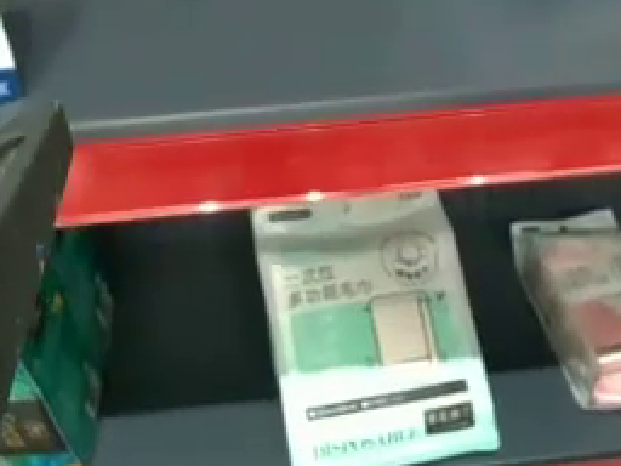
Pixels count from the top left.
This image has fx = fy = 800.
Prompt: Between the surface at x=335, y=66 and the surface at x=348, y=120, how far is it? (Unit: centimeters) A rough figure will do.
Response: Estimated: 4 cm.

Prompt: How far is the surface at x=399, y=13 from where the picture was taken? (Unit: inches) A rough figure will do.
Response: I'd say 17 in.

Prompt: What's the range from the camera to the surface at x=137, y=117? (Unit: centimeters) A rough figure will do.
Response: The surface at x=137, y=117 sits about 38 cm away.

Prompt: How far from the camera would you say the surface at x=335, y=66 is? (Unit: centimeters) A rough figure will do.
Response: Somewhere near 40 cm.

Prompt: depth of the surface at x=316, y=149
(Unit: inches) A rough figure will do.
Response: 15 in from the camera.

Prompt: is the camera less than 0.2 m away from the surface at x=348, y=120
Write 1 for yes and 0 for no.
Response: 0

